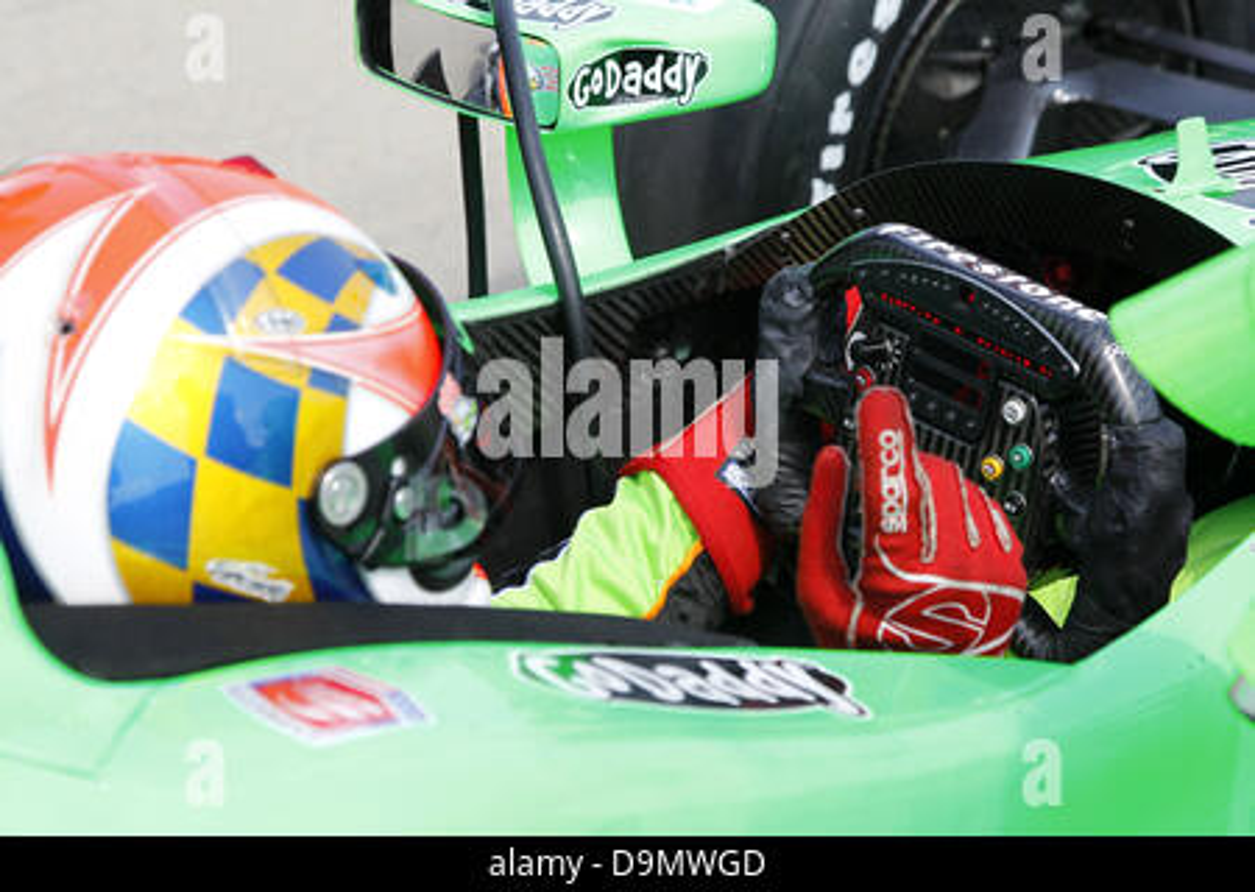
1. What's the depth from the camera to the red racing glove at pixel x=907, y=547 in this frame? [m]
1.421
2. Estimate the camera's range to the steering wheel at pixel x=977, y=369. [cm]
155.9
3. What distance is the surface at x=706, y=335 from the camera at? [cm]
188.0
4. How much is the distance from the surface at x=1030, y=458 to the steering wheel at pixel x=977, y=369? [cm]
7.0
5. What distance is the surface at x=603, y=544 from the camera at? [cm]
160.9
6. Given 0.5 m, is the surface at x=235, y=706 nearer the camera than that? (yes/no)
No.
